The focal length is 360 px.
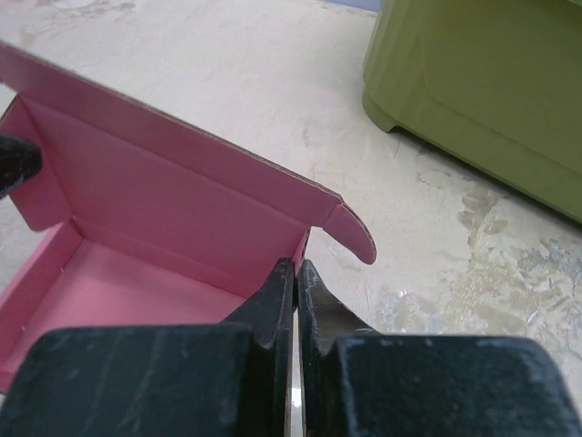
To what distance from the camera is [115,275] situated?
0.679 feet

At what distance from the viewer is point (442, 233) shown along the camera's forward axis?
11.60 inches

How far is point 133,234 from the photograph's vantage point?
0.189 m

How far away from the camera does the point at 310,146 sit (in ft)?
1.058

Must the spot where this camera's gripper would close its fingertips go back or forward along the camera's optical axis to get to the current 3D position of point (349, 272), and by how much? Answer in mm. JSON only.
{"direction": "forward", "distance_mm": 111}

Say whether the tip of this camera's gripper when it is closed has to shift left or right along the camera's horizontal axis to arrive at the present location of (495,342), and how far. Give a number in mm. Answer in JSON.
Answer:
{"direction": "right", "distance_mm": 20}

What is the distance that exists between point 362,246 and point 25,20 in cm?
41.6

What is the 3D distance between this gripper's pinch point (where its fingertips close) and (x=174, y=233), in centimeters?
6.7

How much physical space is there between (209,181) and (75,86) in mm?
53

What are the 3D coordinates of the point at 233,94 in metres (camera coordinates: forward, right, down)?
(0.342, -0.062, -0.124)

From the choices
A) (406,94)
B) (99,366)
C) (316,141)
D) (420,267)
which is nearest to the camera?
(99,366)

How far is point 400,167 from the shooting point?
326 mm

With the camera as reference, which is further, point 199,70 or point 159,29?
point 159,29

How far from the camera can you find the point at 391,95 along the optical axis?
313mm

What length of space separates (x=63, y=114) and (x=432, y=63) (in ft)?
0.815

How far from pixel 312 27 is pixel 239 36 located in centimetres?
9.5

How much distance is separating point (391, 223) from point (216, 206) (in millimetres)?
181

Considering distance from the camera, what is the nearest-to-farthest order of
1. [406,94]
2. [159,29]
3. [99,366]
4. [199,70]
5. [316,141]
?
[99,366]
[406,94]
[316,141]
[199,70]
[159,29]

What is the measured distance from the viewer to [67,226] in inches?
7.51

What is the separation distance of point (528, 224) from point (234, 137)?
273 millimetres

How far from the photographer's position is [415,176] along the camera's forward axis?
32.4 centimetres

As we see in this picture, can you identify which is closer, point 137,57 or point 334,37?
point 137,57

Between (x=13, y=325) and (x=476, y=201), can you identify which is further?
(x=476, y=201)

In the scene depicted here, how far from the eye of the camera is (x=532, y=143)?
10.76 inches

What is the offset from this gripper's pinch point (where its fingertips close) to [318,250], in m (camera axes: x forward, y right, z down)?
(0.116, 0.017, 0.002)

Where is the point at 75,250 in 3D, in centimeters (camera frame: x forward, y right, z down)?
(20.4, -12.8, 1.5)

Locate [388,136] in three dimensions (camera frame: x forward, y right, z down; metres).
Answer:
(0.347, 0.088, -0.085)
